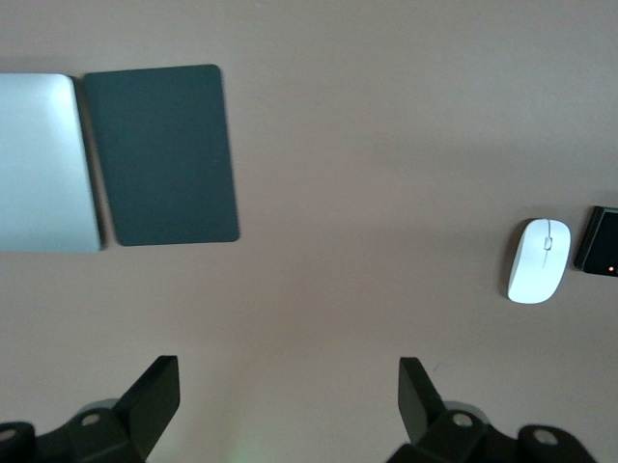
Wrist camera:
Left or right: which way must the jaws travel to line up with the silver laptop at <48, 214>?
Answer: left
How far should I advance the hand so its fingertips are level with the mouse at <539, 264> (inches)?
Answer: around 11.4 in
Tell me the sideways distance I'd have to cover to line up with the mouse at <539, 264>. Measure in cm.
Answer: right: 28.7 cm
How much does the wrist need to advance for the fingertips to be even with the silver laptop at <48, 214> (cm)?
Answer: around 30.6 cm
